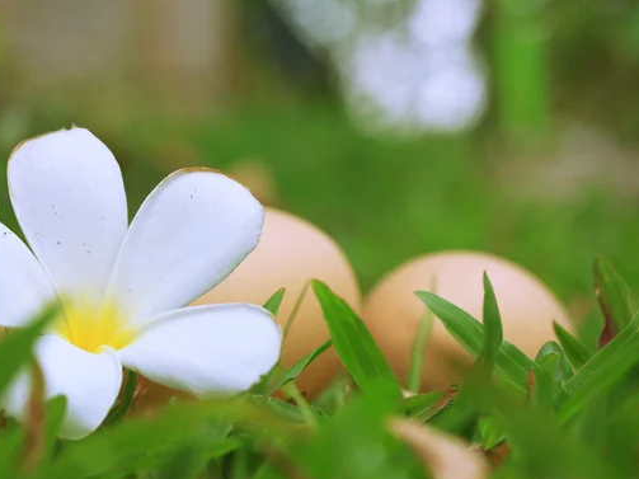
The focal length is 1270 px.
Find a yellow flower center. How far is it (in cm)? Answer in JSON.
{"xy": [94, 327], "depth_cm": 21.1}
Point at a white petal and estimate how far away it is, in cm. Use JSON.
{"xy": [70, 207], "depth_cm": 21.2}
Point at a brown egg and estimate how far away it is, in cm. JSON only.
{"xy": [287, 271], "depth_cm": 27.3}
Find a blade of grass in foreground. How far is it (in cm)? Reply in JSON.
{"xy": [357, 347], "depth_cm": 23.1}
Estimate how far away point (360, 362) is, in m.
0.230
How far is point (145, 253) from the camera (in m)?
0.214
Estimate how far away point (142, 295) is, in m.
0.213
